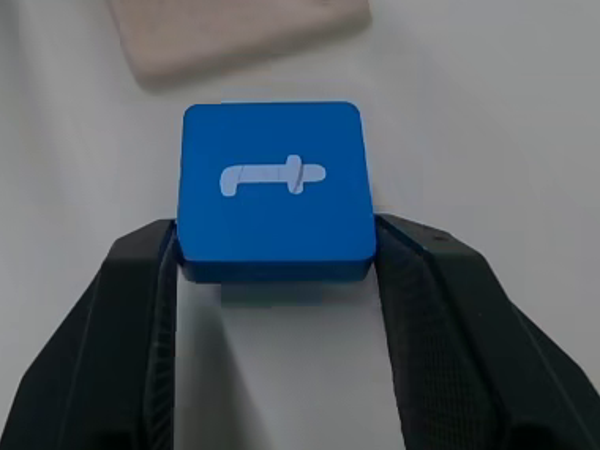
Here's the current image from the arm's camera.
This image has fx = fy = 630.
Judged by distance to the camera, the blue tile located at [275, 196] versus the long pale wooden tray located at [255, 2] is closer.
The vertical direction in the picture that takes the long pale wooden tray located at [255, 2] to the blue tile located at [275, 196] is down.
